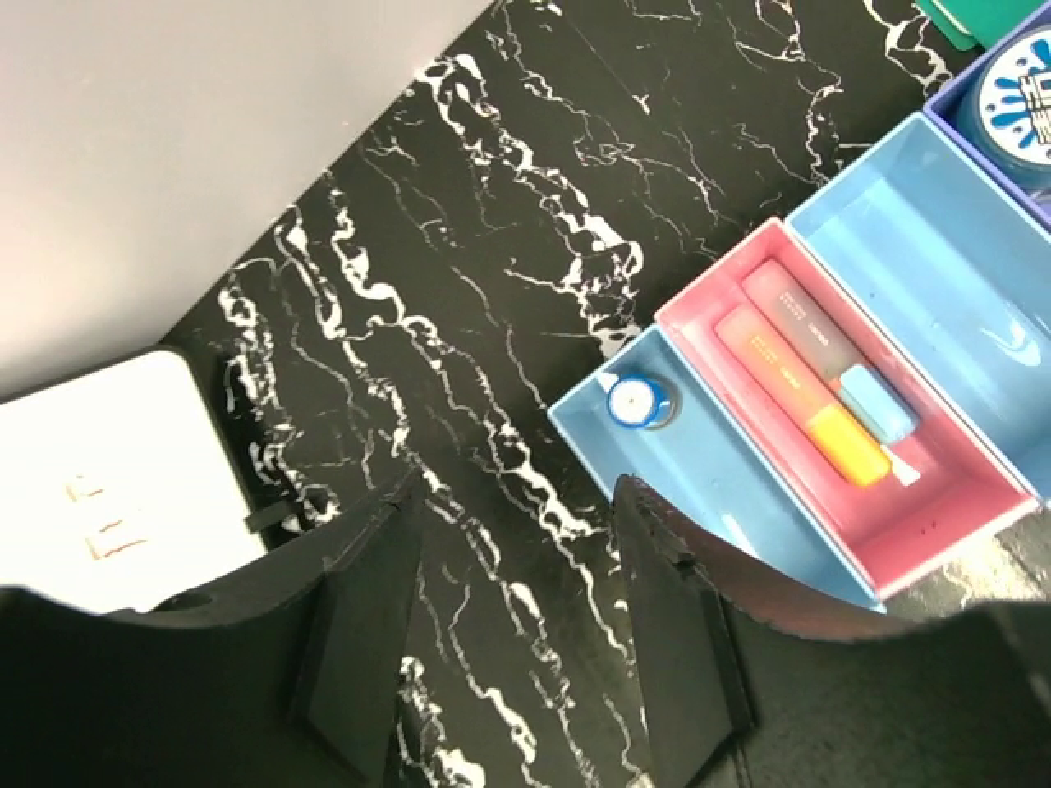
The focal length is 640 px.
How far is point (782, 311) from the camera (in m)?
0.350
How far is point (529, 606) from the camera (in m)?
0.416
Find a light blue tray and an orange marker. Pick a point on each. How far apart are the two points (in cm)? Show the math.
Light blue tray: at (943, 258), depth: about 33.7 cm
Orange marker: at (757, 345), depth: about 35.4 cm
Gap in the image plane: about 10.4 cm
Depth gap = 35.4 - 33.7 = 1.7 cm
Total distance = sqrt(gap in the image plane^2 + depth gap^2) = sqrt(10.4^2 + 1.7^2) = 10.5 cm
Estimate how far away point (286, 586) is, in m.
0.079
